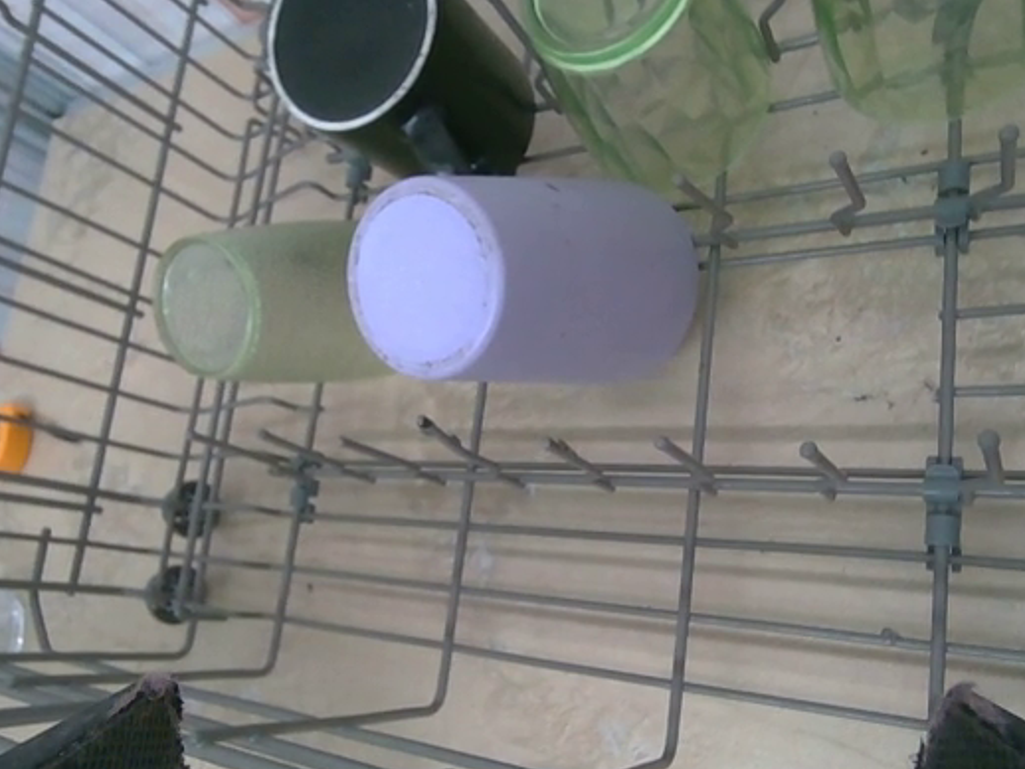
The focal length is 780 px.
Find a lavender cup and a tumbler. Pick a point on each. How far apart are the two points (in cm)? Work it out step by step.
Lavender cup: pixel (531, 273), depth ≈ 23.0 cm
Tumbler: pixel (254, 303), depth ≈ 29.9 cm
Gap across the image ≈ 10.8 cm
Depth gap = 29.9 − 23.0 = 6.9 cm
Total distance = √(gap across the image² + depth gap²) = √(10.8² + 6.9²) = 12.8 cm
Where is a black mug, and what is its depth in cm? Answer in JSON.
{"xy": [384, 66], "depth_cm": 29.9}
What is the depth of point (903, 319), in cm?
31.5
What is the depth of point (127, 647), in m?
0.510
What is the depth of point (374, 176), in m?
0.450
